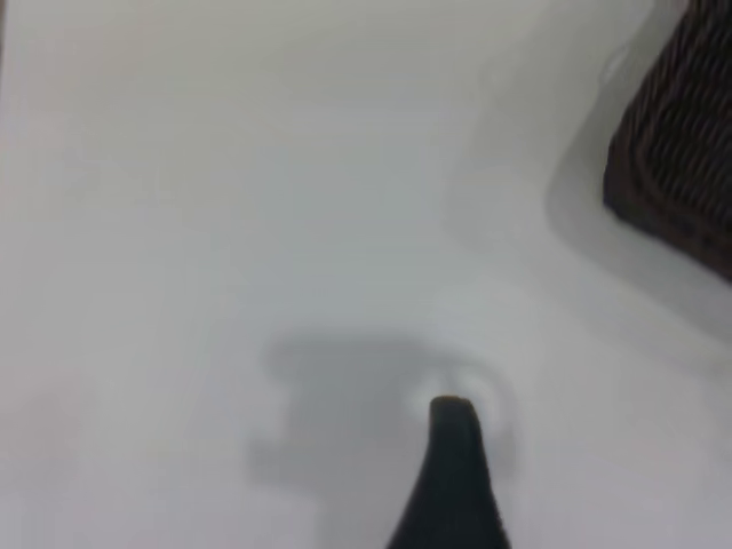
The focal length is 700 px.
Checking: how far is the spot at (8, 164) from the black basket at (679, 170)?

43.6 cm

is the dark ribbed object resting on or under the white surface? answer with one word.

on

What depth would a depth sensor at the camera report for the black basket at (679, 170)?

42.1 cm

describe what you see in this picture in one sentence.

a blurry view of a plain white surface with soft shadows on it, a dark woven-looking object at the upper right and a dark gripper tip poking in from the bottom.

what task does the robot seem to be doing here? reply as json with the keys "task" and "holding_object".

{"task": "unclear, the gripper is over a mostly empty white surface", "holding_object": "none visible"}

